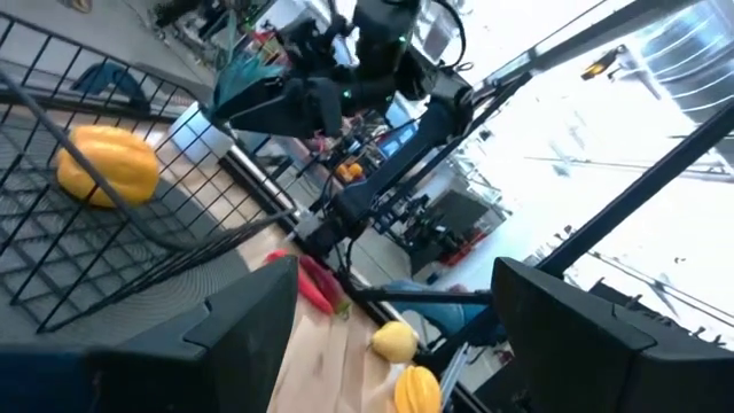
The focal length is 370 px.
Is the width of the yellow fruit near (x=396, y=337) under 3 cm? Return a boolean.
=> false
Please state how far the pepper near (x=310, y=291) has to travel left/right, up/down and forward/back, in directions relative to the camera, to get to the yellow fruit near (x=396, y=337). Measure in cm.
=> right by 14.5, down by 9.2, forward by 4.7
